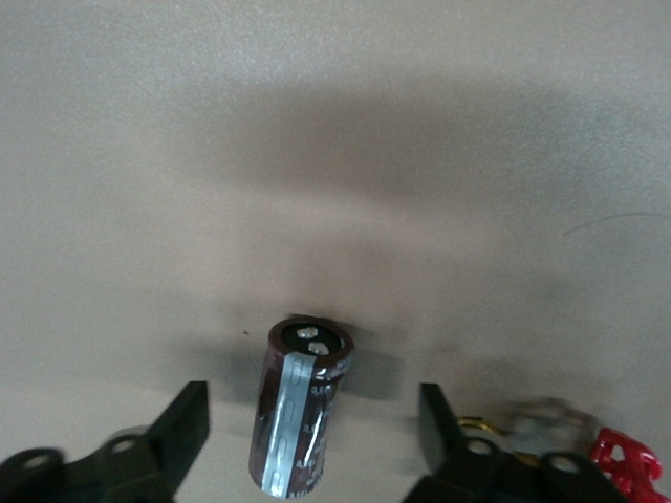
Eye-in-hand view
How far is the upright electrolytic capacitor at (299, 406) laterally from where the fingertips are? Give it in inches. Number only. Count right as positive.
-0.1

In this camera frame, is the upright electrolytic capacitor at (299, 406) above or below where the gripper is pointing, i.e. should it move up or down?
up

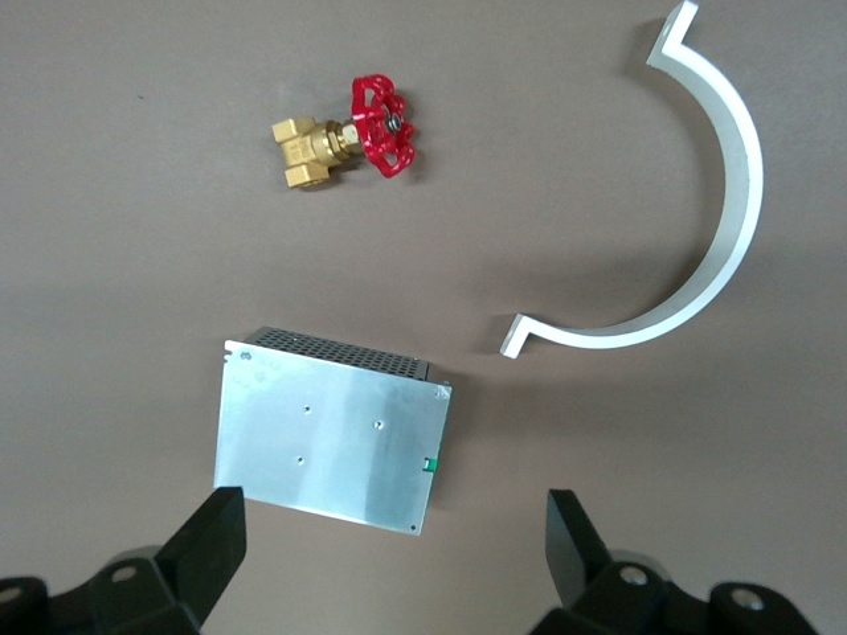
How far is the box at (332, 443) laterally from where the fingertips are? Give it in inches. Number only. Use signs: + is right.
-1.8

In this camera frame, is the white curved bracket at (715, 253) above or below where the gripper is pointing, i.e. should it move up or down?
up

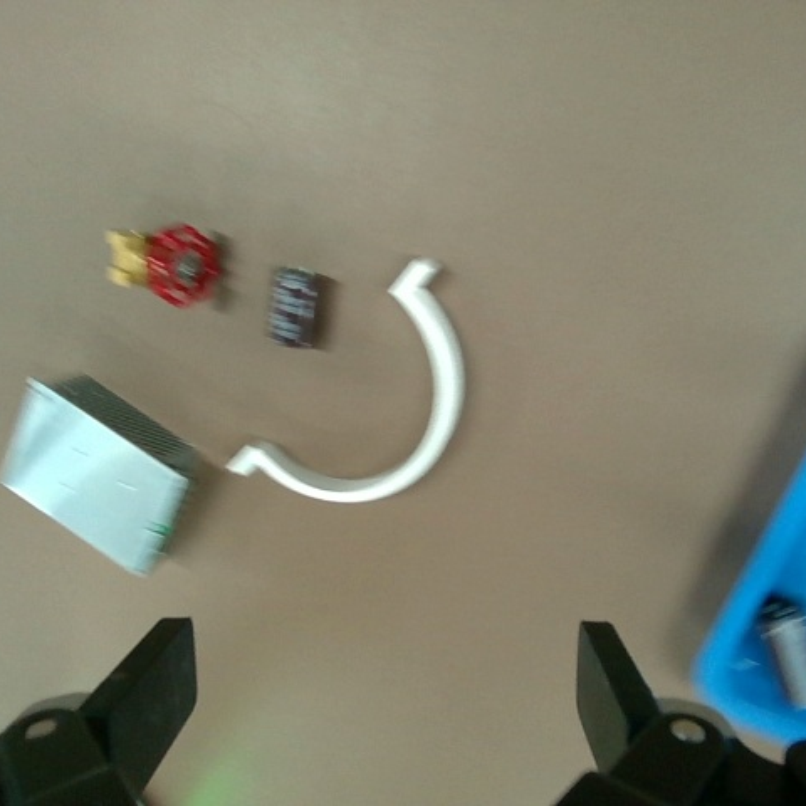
How far is the red valve wheel laterally from where the fingertips are? Give it in inches. Number only. Positive means right.
-5.7

In this camera frame, is the red valve wheel above or below where the gripper is pointing, i.e. should it move up or down?
up

